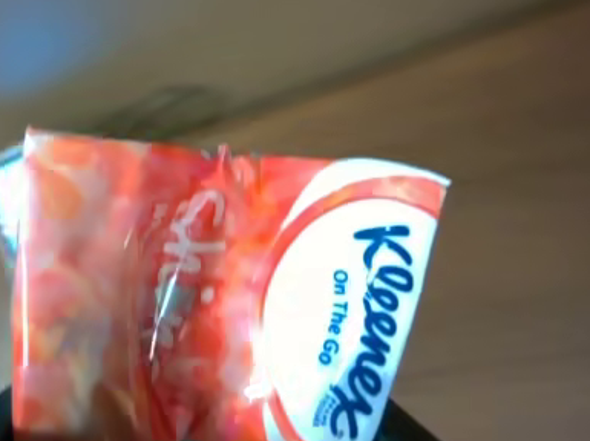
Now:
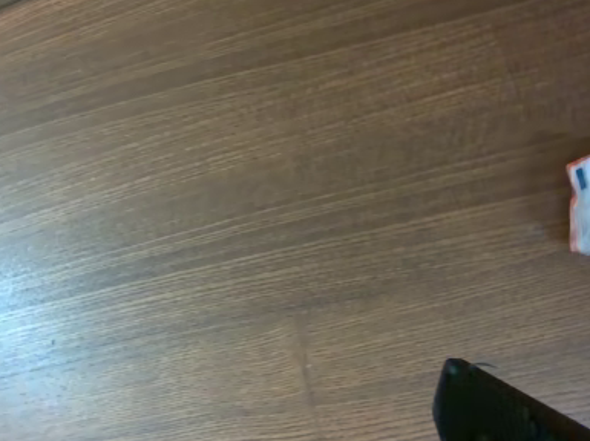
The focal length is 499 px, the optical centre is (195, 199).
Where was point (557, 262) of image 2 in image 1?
out of view
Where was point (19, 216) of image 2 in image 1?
hidden
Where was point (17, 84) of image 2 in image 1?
hidden
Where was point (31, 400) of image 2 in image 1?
out of view
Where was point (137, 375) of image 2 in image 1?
out of view
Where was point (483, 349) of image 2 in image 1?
out of view
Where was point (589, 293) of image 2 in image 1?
out of view
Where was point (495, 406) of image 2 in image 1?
on the gripper
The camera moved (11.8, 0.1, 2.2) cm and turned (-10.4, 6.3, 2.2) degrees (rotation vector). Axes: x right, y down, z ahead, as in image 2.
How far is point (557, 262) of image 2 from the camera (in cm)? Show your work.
In image 1: out of view, so can't triangulate
Depth ≈ 28.8 cm
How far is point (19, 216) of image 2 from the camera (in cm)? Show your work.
In image 1: hidden, so can't triangulate
Depth ≈ 37.3 cm
